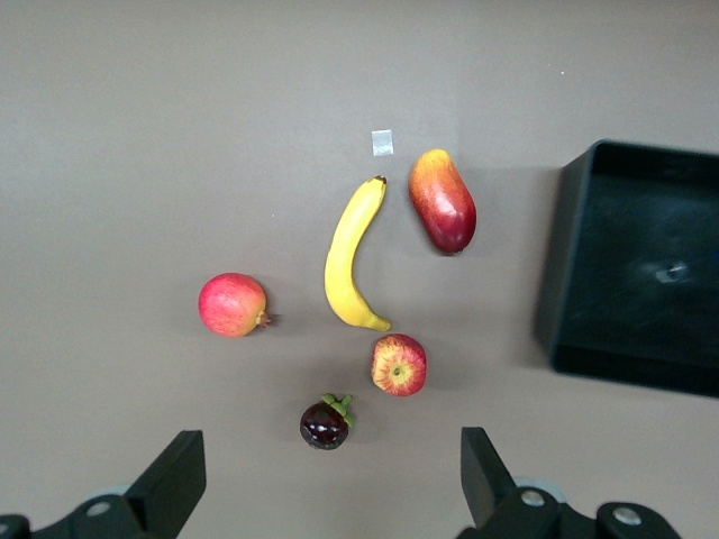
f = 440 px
Depth estimate for the point at (380,138), please. Use mm. No need to be exact.
Answer:
531 millimeters
is the point at (70,188) further away than 300 millimeters from cam
Return a boolean.
Answer:
True
What's the distance to the point at (253,111) from the camera position, in mm? No need to be exact.
Answer:
532 millimeters
How far would I have to move to get from the point at (345,234) to the point at (80,176) in a straight line, in mm? No need to be exact.
Answer:
350 millimeters
How far away from the viewer does the point at (234,195) sit, in mm? No need to be exact.
Answer:
546 millimeters
